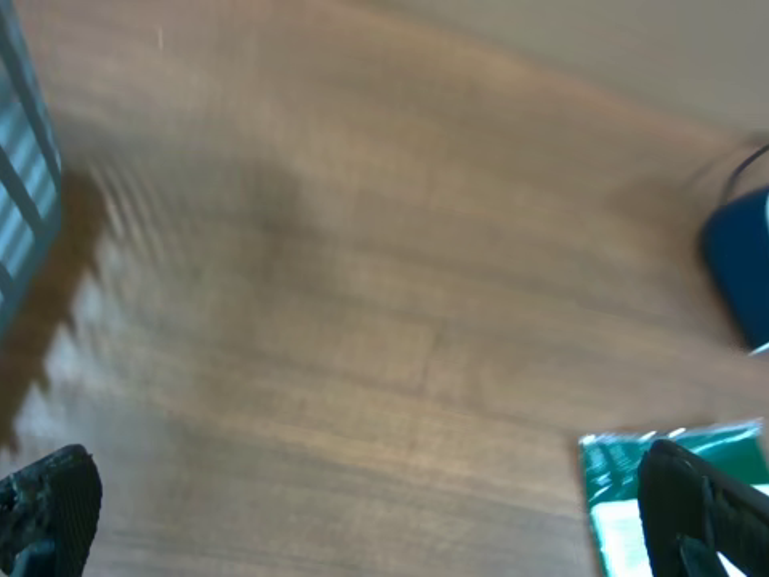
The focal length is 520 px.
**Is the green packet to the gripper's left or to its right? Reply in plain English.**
Relative to my fingers, the green packet is on my right.

